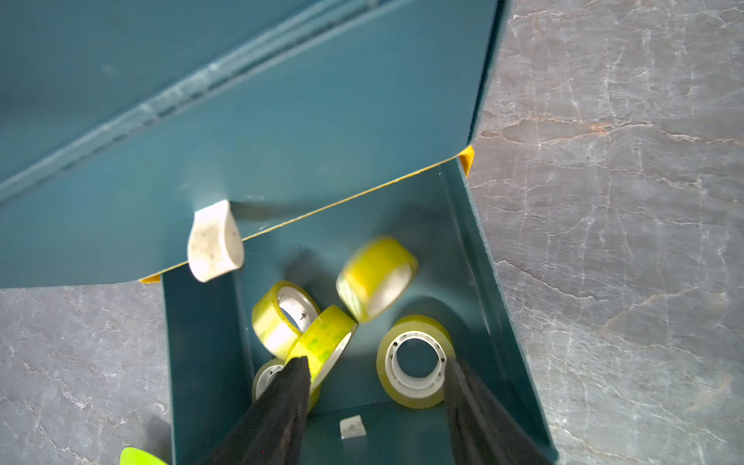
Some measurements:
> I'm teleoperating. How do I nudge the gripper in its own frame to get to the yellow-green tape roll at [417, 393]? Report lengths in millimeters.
right: 25 millimeters, down: 65 millimeters, forward: 36 millimeters
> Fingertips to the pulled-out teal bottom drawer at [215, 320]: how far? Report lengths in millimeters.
139 millimeters
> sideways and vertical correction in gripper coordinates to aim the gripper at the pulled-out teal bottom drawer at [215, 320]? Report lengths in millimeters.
left: 110 millimeters, down: 47 millimeters
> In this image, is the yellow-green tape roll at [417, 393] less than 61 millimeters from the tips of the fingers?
no
